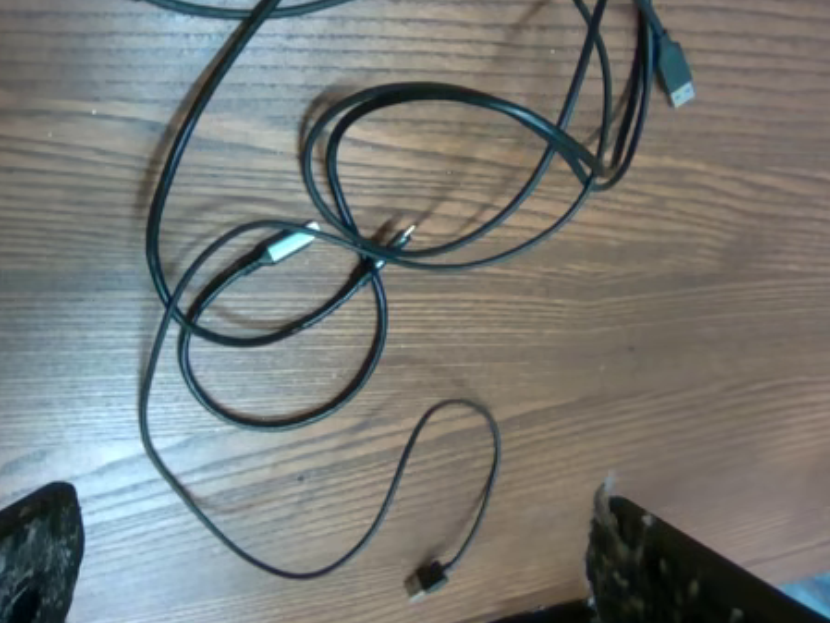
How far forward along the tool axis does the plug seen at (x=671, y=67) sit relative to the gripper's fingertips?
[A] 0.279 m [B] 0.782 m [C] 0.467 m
A
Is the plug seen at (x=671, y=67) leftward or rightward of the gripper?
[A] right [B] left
A
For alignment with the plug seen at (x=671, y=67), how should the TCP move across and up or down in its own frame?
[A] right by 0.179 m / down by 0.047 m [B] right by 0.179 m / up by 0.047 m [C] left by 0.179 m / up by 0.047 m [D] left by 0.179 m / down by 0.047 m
B
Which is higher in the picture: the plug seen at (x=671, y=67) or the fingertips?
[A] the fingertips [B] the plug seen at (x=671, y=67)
B
